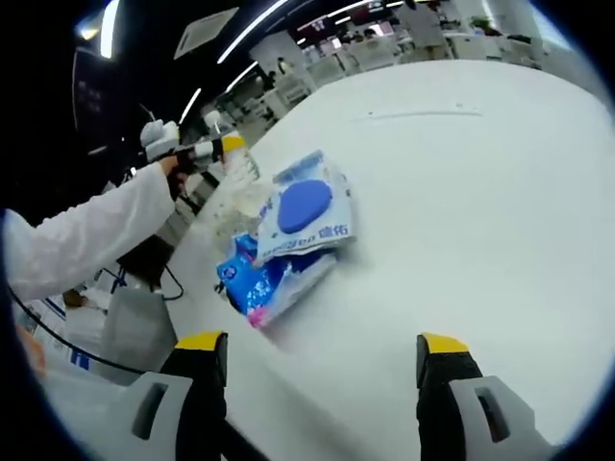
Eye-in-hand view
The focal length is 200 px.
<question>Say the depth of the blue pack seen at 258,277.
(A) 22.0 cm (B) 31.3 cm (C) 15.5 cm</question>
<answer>A</answer>
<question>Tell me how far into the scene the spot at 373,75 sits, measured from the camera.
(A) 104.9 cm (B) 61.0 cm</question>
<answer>B</answer>
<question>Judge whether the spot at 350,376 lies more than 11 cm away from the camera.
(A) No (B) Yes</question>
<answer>B</answer>
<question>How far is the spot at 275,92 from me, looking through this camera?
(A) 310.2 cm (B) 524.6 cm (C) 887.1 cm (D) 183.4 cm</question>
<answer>A</answer>
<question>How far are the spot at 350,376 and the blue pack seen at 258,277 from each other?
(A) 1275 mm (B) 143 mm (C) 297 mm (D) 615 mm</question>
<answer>B</answer>
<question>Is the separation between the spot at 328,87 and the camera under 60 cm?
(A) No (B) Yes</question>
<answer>A</answer>
